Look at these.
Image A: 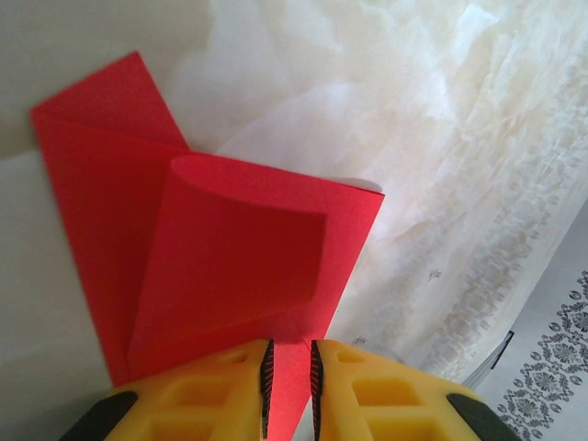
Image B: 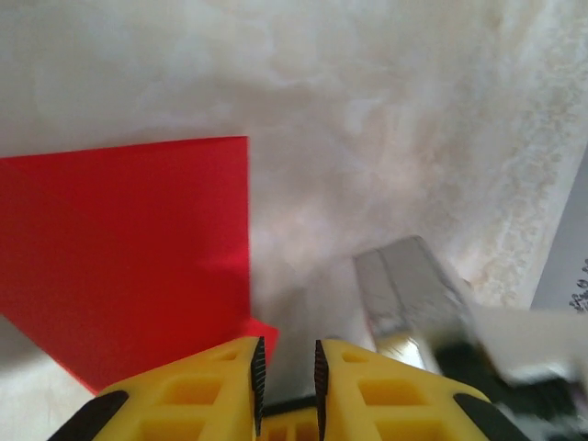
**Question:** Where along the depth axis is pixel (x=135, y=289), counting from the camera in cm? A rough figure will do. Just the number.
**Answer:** 10

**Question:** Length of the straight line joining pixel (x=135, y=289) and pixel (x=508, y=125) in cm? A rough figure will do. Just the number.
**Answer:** 27

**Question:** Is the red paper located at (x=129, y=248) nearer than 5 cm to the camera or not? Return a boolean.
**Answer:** false

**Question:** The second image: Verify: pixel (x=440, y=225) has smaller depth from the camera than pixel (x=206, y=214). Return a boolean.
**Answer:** false

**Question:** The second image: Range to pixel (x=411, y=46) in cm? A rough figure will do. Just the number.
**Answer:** 15

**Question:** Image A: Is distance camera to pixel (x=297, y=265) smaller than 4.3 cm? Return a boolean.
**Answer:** false

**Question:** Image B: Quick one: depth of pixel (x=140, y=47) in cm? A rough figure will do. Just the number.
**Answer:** 8

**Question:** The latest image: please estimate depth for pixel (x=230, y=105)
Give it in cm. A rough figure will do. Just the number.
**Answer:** 10

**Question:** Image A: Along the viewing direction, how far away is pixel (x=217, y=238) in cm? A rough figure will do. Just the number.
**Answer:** 6

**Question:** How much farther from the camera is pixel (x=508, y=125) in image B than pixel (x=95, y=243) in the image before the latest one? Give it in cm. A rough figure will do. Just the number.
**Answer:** 20

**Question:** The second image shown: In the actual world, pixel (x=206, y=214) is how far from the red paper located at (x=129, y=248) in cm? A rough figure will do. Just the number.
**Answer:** 2

